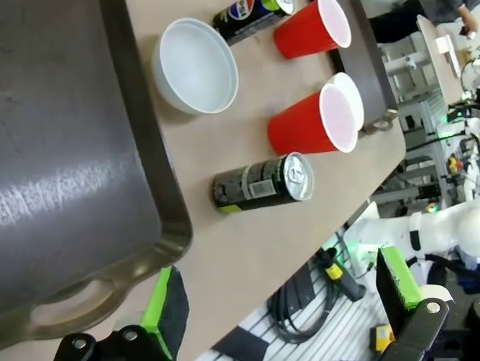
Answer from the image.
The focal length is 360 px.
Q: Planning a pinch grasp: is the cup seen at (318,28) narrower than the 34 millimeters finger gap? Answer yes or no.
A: no
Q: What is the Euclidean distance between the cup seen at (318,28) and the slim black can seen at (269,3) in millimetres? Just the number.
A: 143
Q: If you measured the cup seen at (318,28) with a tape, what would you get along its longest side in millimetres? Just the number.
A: 129
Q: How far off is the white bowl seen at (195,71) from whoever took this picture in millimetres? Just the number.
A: 452
